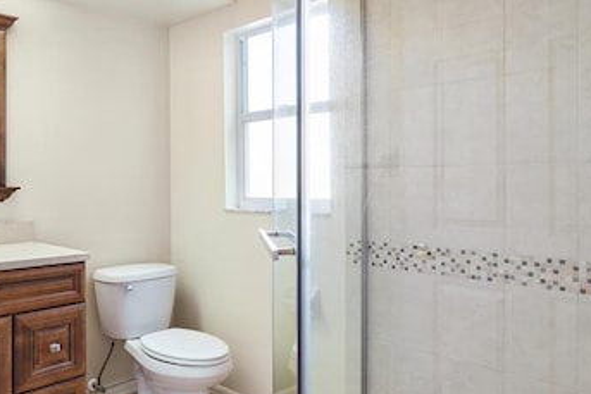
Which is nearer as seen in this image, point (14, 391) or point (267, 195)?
point (14, 391)

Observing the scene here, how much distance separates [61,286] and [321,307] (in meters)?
0.98

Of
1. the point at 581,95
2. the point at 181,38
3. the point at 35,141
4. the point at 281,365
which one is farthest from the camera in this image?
the point at 181,38

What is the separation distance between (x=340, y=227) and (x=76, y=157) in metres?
1.39

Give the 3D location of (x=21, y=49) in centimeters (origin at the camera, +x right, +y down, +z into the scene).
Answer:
(-128, -70, 212)

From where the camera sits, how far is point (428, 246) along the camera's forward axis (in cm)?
180

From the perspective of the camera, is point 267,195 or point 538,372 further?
point 267,195

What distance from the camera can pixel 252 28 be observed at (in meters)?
2.46

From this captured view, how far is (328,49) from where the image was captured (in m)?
1.77

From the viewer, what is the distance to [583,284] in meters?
1.53

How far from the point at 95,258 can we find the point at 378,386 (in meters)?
1.48

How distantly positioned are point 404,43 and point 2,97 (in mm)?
1690

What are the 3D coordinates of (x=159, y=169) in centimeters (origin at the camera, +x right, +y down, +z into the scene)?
(-79, -16, 275)

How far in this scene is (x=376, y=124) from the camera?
1.86m

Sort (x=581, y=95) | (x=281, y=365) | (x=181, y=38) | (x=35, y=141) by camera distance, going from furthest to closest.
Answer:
(x=181, y=38), (x=35, y=141), (x=281, y=365), (x=581, y=95)

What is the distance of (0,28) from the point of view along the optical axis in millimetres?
2027

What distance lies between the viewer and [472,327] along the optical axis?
171 cm

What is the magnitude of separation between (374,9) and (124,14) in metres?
1.40

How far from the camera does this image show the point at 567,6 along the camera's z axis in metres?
1.54

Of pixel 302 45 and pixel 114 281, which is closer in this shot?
pixel 302 45

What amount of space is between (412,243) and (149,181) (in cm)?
152

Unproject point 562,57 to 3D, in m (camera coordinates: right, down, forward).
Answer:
(0.71, -0.39, 1.54)

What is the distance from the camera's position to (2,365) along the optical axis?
5.12 ft
